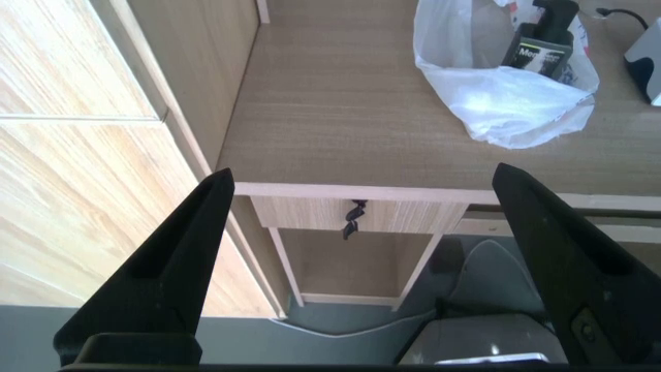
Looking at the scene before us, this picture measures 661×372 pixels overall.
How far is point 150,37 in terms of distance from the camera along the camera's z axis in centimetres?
25.2

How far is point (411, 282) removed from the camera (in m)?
0.762

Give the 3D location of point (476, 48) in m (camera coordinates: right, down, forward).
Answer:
(0.218, -0.219, 0.513)

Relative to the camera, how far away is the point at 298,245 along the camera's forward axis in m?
0.850

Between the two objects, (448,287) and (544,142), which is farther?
(448,287)

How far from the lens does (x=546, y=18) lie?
368 mm

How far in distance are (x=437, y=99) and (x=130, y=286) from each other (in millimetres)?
458

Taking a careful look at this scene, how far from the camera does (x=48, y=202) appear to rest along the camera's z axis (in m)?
0.418

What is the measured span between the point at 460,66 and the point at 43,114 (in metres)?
0.469

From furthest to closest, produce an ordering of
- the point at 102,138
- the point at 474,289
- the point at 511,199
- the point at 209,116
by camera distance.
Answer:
1. the point at 474,289
2. the point at 209,116
3. the point at 102,138
4. the point at 511,199

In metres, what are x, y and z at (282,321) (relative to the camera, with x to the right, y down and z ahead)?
(-0.143, 0.370, 0.984)

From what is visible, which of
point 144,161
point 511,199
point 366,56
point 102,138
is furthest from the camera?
point 366,56

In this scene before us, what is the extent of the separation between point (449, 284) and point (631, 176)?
0.698 meters

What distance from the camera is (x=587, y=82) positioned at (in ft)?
1.303

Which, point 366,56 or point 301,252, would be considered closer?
point 366,56

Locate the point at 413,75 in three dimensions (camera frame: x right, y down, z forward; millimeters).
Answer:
(118, -170, 495)

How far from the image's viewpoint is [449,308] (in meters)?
0.994

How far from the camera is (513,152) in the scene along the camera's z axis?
419 millimetres

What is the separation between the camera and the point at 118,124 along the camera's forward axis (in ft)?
0.971

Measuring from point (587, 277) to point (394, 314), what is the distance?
97.1cm

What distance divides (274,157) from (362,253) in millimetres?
624

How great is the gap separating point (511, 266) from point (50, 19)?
117.0cm

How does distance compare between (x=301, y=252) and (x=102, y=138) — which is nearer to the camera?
(x=102, y=138)
